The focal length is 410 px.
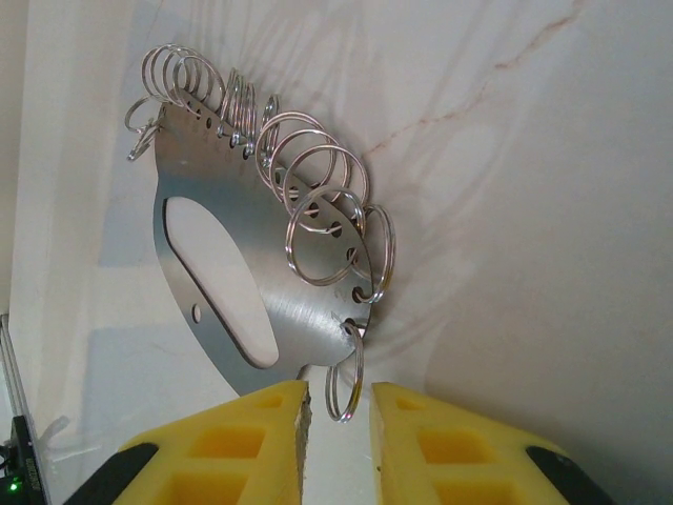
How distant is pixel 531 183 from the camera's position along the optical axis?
7.6cm

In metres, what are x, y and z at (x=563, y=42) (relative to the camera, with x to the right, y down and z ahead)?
(0.040, -0.037, 0.072)

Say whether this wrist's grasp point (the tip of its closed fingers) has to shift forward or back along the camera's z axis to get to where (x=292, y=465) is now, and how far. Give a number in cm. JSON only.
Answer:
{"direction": "back", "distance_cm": 2.4}

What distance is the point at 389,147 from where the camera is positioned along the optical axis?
9.9cm

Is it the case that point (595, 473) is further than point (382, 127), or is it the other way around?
point (382, 127)

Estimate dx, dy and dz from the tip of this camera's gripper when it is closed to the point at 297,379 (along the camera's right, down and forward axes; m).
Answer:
(-0.012, 0.003, 0.027)

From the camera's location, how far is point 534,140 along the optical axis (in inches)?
2.97

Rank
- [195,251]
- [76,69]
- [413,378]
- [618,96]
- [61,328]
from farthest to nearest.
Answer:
1. [61,328]
2. [76,69]
3. [195,251]
4. [413,378]
5. [618,96]

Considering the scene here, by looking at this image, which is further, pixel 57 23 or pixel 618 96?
pixel 57 23

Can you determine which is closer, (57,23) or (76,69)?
(76,69)

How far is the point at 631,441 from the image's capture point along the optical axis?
0.07 meters

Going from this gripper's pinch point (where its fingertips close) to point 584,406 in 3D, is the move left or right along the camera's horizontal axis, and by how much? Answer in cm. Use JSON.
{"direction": "right", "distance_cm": 4.1}

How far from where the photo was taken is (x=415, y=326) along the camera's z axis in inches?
3.68

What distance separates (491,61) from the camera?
0.267ft

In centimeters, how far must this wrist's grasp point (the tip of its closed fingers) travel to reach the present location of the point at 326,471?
3.4

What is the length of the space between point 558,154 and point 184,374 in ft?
0.53

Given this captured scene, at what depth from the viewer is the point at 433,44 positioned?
0.09m

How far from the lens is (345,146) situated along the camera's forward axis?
0.11m

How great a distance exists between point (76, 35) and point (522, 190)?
364 mm

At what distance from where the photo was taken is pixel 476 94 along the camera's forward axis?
0.08 meters

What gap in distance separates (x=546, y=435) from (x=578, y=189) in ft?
0.14

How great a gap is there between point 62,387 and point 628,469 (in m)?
0.39

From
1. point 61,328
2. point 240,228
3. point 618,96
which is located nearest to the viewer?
point 618,96

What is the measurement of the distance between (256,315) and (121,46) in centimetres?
19.9

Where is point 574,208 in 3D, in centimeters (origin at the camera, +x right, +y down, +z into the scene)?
(4.1, -0.8, 7.1)

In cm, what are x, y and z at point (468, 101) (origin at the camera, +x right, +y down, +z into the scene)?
(2.8, -3.1, 8.5)

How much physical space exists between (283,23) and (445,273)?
0.10m
